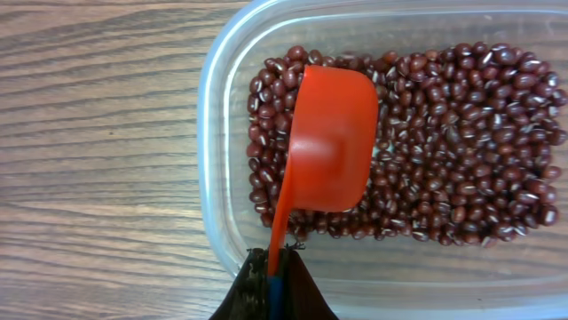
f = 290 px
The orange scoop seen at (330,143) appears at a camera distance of 4.1 inches.
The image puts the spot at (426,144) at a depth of 5.5 inches.
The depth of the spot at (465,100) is 5.2 inches.
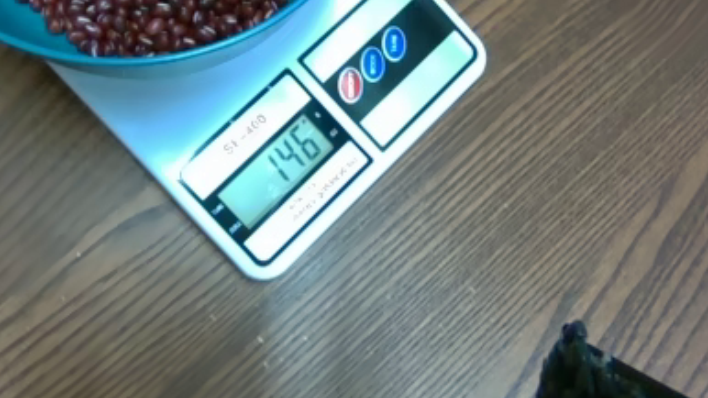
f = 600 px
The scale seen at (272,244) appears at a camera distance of 10.0 inches.
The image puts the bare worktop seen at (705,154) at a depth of 12.6 inches.
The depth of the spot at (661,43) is 12.7 inches.
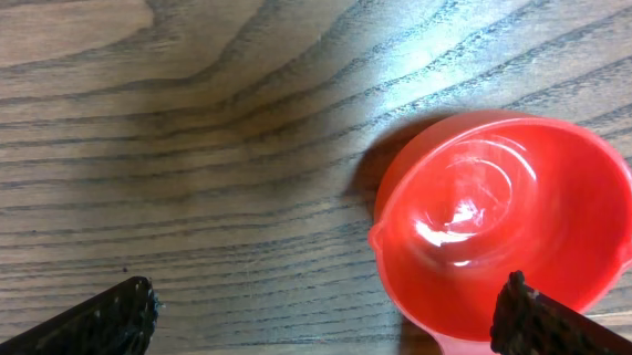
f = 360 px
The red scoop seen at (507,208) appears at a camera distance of 4.4 inches.
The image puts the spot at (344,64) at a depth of 4.4 inches.
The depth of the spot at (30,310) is 5.4 inches.
